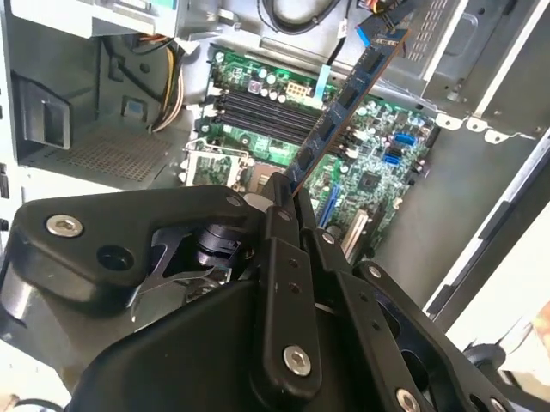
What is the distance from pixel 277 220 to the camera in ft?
0.37

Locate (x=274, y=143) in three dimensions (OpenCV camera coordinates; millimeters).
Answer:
(0, -66, 366)

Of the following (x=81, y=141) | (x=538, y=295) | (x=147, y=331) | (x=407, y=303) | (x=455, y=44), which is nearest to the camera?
(x=147, y=331)

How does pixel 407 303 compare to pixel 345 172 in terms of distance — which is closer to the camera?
pixel 407 303

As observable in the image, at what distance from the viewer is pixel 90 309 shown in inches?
2.59

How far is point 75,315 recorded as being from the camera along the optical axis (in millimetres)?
65

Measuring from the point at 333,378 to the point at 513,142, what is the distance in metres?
0.26

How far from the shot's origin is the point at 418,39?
238mm

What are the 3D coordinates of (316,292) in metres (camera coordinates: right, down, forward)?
(0.013, 0.026, 0.101)

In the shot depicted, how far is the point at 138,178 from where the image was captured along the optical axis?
10.08 inches

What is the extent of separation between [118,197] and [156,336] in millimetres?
39

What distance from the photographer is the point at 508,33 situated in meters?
0.30

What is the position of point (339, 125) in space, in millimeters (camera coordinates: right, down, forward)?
(27, -33, 141)

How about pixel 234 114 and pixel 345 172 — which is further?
pixel 345 172

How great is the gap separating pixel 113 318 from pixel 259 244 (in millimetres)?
46

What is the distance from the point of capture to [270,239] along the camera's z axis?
0.10 m

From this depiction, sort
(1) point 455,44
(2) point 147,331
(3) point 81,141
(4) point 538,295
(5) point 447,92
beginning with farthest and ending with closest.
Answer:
(4) point 538,295, (5) point 447,92, (1) point 455,44, (3) point 81,141, (2) point 147,331

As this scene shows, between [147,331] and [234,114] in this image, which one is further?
[234,114]

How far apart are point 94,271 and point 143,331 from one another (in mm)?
15

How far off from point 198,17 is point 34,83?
112mm

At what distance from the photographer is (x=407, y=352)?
0.10 metres

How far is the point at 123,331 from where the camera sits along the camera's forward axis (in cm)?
6.8

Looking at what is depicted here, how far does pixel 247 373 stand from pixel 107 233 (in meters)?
0.04
